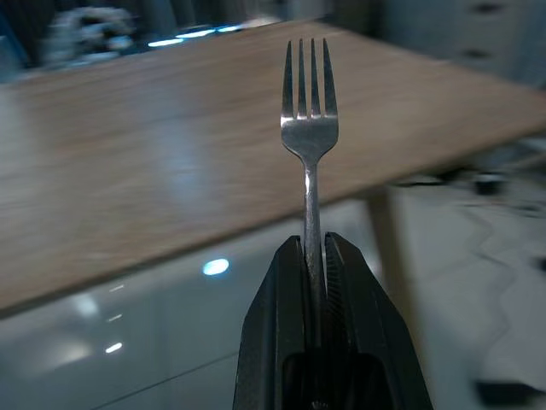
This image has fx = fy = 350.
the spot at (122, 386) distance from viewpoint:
819 mm
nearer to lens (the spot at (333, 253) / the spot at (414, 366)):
the spot at (414, 366)
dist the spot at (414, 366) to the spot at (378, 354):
7 mm
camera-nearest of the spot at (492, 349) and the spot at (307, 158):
the spot at (307, 158)
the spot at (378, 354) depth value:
64 mm
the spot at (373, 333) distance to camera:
67 mm
